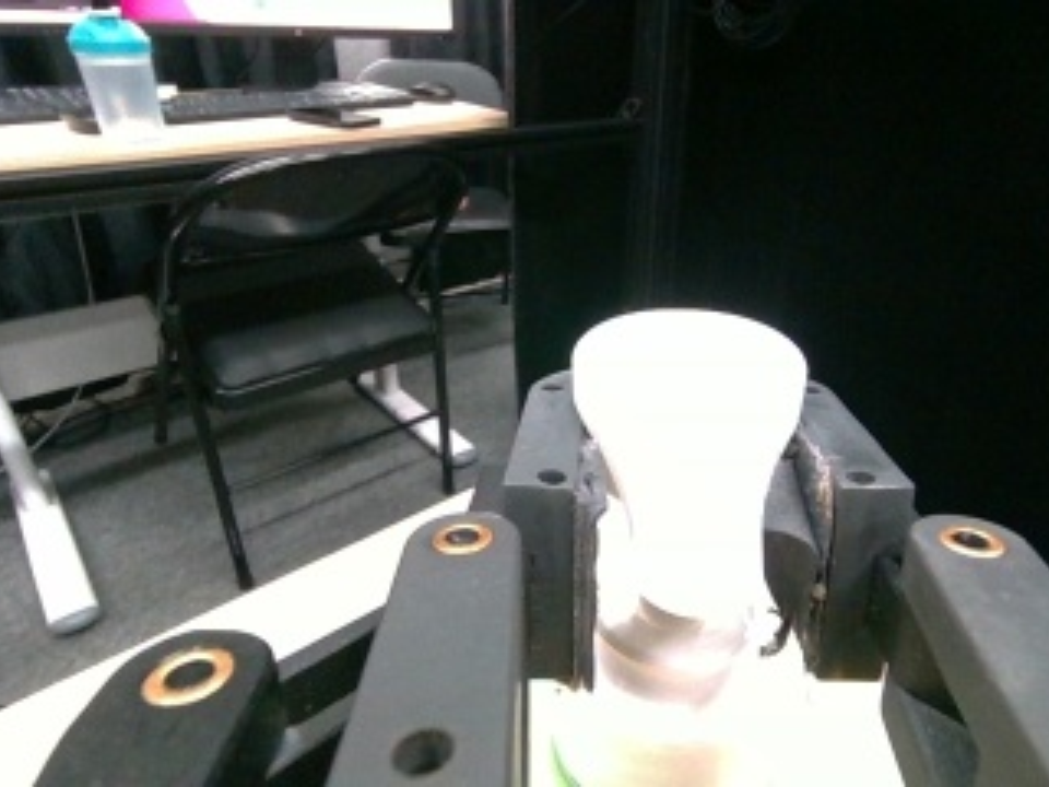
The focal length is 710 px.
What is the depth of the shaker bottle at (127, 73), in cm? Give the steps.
True size ≈ 8.9 cm
Endpoints: (85, 88), (153, 64)
Apparent size = √((153 − 85)² + (88 − 64)²) = 72 px
Distance from the camera = focal length × true size ÷ apparent size = 710 × 8.9 ÷ 72 = 87.8 cm
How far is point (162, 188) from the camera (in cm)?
87.0
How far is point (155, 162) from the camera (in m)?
0.869
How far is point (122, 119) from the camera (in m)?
0.953
